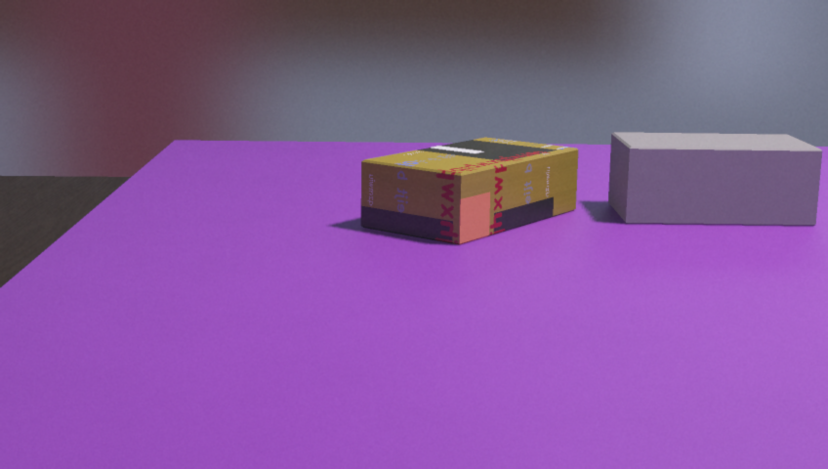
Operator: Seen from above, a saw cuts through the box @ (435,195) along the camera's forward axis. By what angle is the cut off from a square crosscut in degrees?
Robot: 53 deg
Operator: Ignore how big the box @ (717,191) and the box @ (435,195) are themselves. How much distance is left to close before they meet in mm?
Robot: 17 millimeters
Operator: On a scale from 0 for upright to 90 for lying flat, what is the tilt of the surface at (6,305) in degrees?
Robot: 90 deg
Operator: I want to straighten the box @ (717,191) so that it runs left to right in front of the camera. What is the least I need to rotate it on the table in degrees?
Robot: 0 deg
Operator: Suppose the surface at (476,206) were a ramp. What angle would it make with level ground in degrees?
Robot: 90 deg
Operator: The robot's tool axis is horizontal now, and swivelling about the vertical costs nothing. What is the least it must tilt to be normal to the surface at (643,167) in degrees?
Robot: 0 deg
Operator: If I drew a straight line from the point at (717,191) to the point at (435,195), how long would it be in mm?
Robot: 122 millimeters
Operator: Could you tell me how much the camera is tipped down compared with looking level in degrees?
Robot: 13 deg
